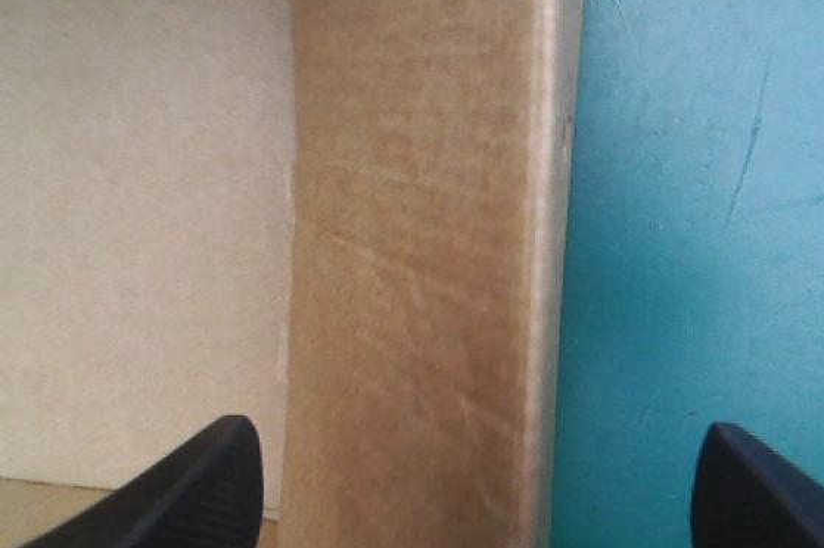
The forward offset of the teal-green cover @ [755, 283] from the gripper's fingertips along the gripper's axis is 87 millimetres.
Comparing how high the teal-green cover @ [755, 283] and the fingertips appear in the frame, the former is higher.
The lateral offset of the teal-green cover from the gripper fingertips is 78 millimetres to the right.
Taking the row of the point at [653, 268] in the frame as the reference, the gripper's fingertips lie below it.
